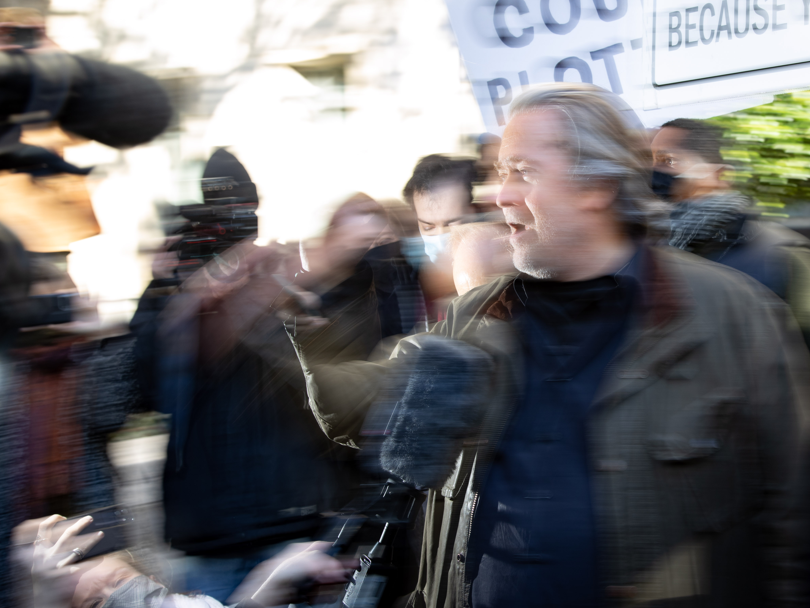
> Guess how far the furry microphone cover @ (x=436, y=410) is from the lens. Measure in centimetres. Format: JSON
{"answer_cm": 179.9}
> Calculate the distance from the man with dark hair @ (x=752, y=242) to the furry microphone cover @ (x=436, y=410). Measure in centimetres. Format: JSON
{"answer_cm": 131.3}
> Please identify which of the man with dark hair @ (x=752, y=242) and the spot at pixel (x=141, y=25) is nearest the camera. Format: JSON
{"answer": "spot at pixel (x=141, y=25)"}
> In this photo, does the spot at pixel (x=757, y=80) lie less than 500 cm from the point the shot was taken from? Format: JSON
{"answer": true}
